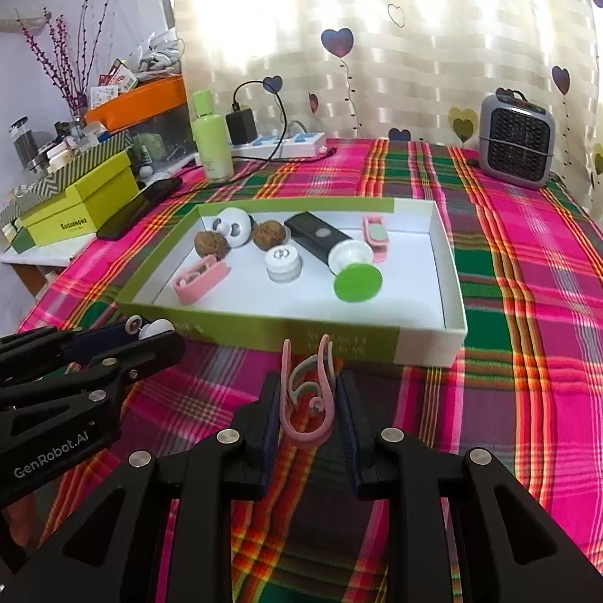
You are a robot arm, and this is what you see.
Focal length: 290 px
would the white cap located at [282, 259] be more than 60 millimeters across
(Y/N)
N
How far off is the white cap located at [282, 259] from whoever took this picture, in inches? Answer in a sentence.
The distance from the camera to the white cap located at [282, 259] is 8.7 inches.
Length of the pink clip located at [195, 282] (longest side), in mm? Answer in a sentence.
From one end to the other, the pink clip located at [195, 282] is roughly 45 millimeters.
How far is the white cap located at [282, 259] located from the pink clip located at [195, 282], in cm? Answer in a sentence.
The direct distance between the white cap located at [282, 259] and the pink clip located at [195, 282] works out to 7.2 centimeters.
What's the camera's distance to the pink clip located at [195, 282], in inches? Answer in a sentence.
Relative to the camera, the pink clip located at [195, 282] sits at a depth of 8.7 inches.
